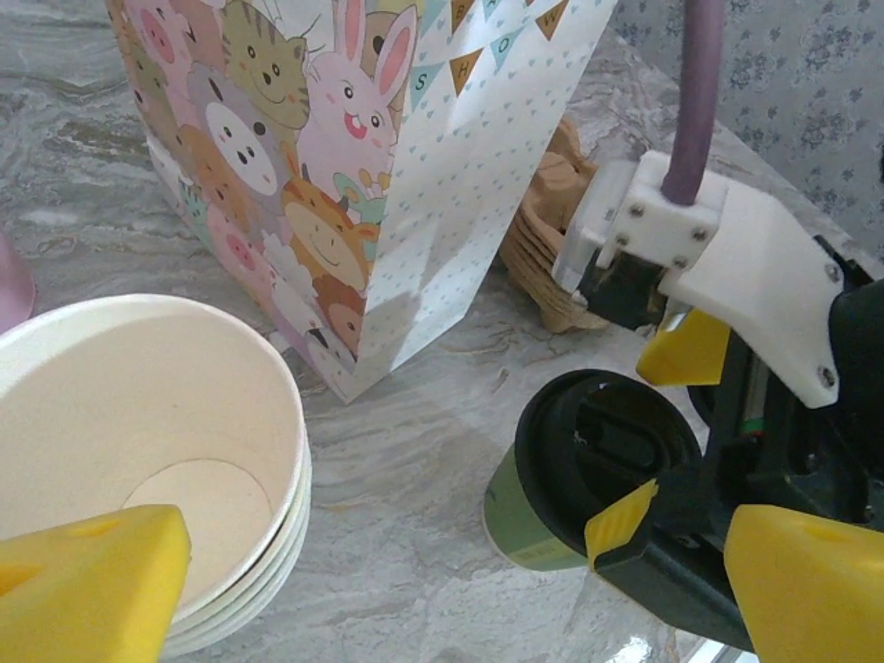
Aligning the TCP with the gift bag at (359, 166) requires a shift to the left.
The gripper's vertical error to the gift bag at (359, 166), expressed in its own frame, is 0.042 m up.
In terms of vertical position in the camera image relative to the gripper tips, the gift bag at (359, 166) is further up.
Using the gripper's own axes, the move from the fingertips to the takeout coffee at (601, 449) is 0.061 m right, 0.070 m down and 0.115 m forward.
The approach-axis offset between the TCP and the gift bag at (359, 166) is 0.130 m.
